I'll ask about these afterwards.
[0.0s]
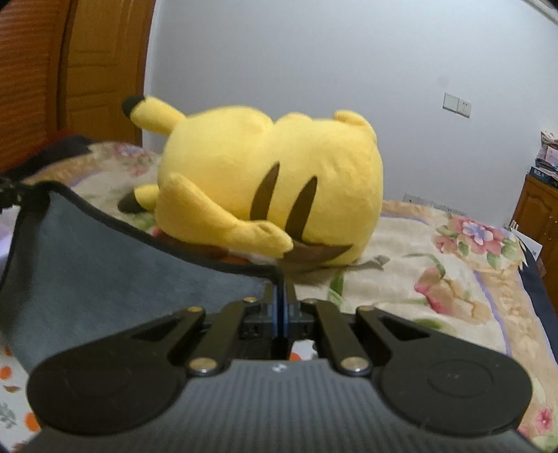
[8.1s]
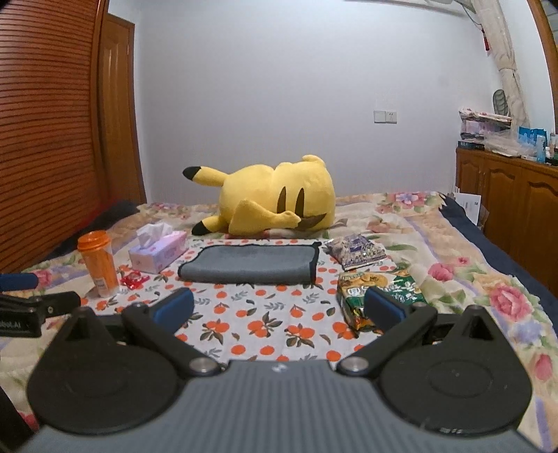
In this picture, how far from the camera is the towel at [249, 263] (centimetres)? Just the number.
58.0
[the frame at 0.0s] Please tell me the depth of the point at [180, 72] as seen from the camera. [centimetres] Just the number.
138.8
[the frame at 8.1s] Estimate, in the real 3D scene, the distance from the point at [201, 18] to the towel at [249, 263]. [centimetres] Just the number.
209.1
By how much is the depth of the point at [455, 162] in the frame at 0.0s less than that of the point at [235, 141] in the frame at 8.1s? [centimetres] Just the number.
68.7
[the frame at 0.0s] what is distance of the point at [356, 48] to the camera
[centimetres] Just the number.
107.4
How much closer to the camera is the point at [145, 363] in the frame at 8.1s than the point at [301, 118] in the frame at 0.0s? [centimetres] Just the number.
35.4
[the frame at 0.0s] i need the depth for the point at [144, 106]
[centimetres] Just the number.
39.9
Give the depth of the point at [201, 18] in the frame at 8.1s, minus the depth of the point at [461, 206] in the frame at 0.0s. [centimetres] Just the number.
27.5
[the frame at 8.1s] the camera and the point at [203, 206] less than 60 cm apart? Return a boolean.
false
